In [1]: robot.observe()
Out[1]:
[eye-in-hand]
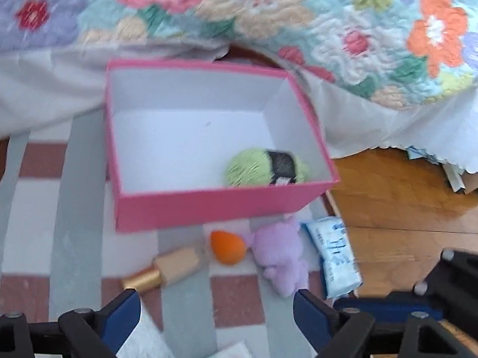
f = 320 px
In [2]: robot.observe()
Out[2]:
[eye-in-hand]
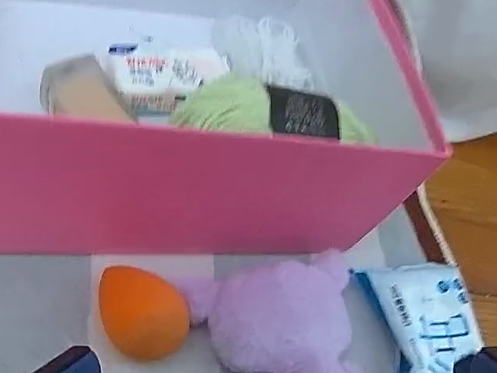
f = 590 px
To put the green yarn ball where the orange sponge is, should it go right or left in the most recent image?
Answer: left
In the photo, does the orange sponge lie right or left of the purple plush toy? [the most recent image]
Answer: left
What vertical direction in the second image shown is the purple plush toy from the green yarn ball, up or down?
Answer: down
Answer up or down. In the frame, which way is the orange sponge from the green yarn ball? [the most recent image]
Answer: down
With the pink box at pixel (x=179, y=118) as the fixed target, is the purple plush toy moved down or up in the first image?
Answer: up
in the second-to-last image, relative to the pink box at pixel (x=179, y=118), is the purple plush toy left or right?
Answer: right
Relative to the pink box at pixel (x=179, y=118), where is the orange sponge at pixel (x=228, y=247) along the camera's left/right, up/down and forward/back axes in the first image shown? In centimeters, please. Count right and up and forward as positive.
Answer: +7.4, -20.1, -9.8
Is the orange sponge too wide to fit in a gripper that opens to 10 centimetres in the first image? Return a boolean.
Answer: False
